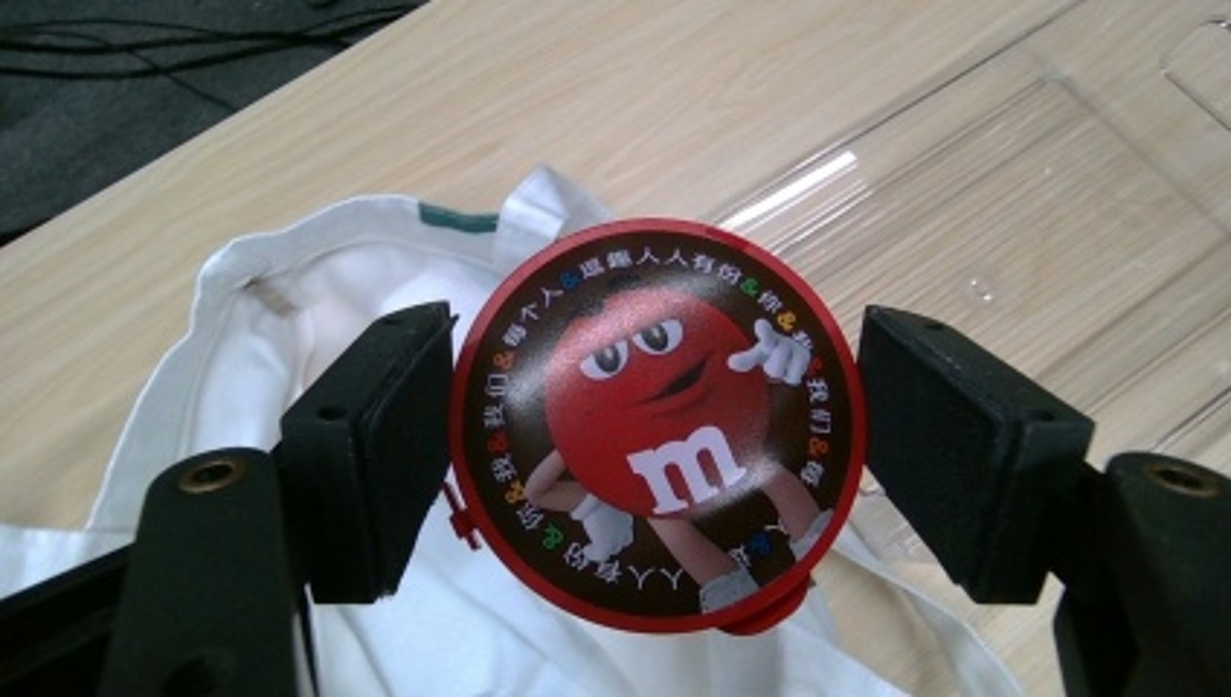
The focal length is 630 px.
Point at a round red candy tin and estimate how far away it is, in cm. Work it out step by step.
Pixel: (654, 410)
Edges: (451, 425), (863, 425)
Size in pixels = 863 - 451 = 412 px
Real size ≈ 5.9 cm
Depth = focal length × real size / size in pixels = 630 × 5.9 / 412 = 9.0 cm
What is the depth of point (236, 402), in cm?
25.8
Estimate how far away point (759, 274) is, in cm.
9.3
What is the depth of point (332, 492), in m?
0.070
